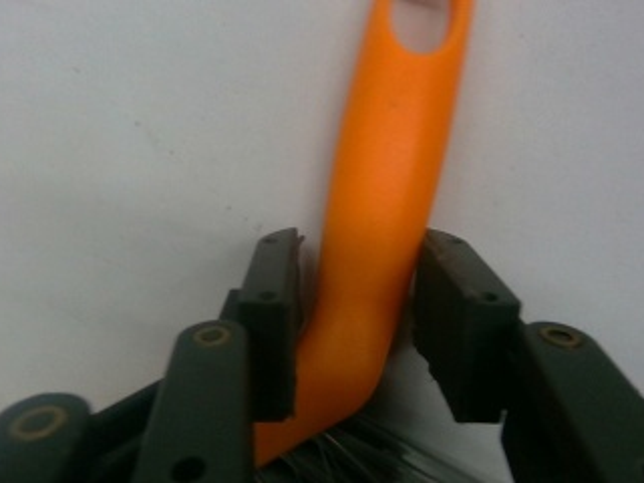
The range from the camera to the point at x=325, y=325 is 9.4 cm.
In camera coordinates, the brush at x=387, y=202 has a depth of 9.6 cm.
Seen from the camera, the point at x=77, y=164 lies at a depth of 11.2 cm.
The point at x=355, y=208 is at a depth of 9.7 cm.
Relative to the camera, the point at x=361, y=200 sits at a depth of 9.7 cm.
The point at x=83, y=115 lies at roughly 11.3 cm from the camera.
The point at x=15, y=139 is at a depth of 11.3 cm.
